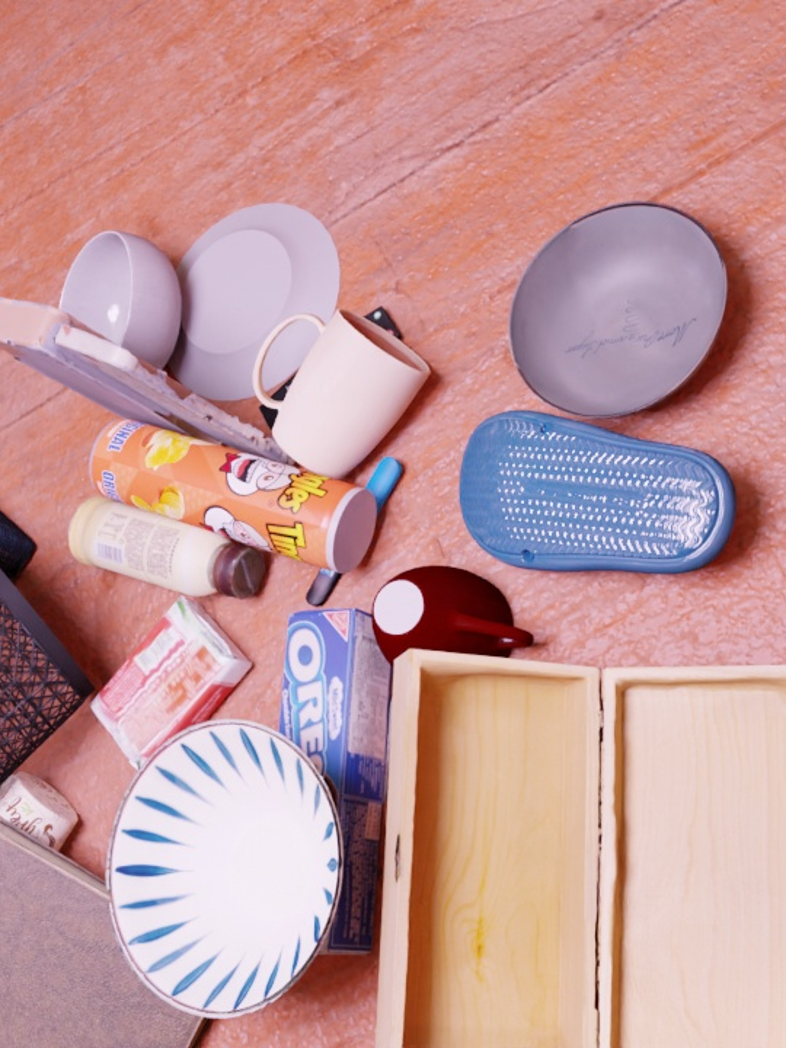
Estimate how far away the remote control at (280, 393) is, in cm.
102.1
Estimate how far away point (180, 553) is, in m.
0.993
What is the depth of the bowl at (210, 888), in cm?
84.0
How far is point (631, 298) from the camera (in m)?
0.857
